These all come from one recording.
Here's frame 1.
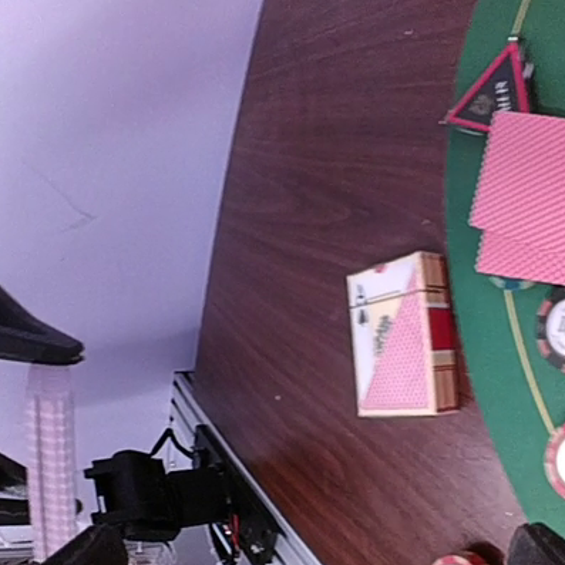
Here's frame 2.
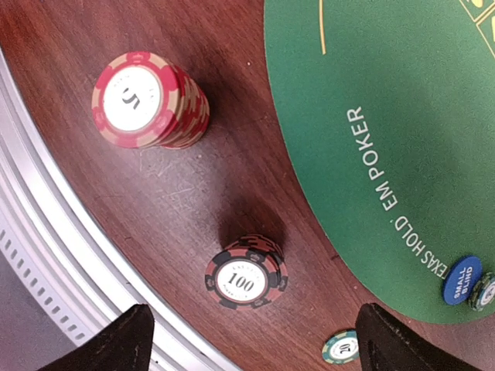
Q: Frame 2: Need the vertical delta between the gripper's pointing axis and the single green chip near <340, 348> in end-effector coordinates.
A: 0.109 metres down
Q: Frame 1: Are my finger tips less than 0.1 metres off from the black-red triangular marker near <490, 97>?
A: no
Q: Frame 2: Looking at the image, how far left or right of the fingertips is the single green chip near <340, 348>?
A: 0.072 metres right
